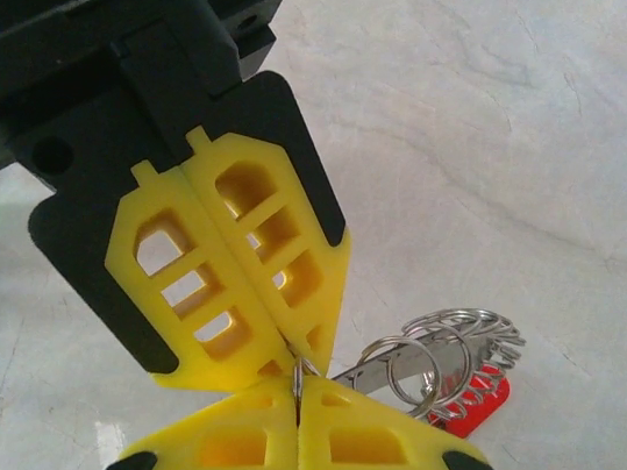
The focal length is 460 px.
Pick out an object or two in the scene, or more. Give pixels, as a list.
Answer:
- keyring [298, 376]

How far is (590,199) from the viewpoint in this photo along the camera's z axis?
1.017 ft

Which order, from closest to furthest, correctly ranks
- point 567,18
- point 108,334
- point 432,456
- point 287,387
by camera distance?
1. point 432,456
2. point 287,387
3. point 108,334
4. point 567,18

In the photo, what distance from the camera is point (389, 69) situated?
0.41 meters

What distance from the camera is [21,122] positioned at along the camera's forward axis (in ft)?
0.24

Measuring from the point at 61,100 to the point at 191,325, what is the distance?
1.77 inches

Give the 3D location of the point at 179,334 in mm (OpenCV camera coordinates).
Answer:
(-25, 18, 84)

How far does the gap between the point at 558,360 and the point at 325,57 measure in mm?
316

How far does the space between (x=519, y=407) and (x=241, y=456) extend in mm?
213

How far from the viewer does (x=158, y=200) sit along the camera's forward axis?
0.253 ft

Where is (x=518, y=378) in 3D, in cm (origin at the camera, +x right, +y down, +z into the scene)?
(10.9, 7.7, 24.9)

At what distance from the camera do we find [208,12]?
7.6 cm

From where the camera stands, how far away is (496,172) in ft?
1.08

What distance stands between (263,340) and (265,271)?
1.5cm

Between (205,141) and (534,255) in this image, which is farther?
(534,255)

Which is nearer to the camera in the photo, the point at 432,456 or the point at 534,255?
the point at 432,456

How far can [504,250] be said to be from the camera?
294 millimetres

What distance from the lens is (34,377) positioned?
10.78 inches
